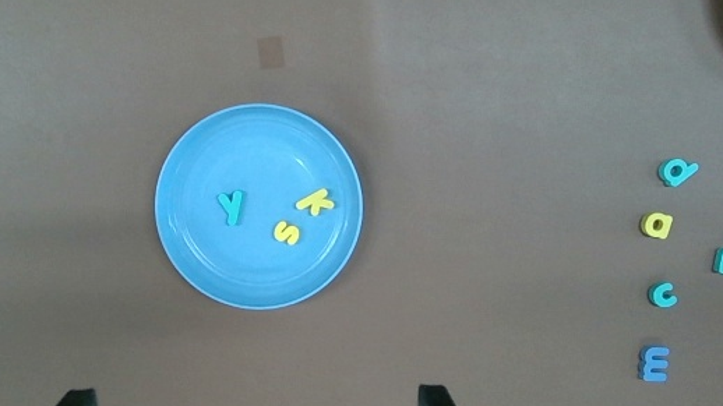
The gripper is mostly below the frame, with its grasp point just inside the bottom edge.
fingers to the blue plate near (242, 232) how far
[a] 37.3 centimetres [b] 131.9 centimetres [c] 248.0 centimetres [d] 70.2 centimetres
a
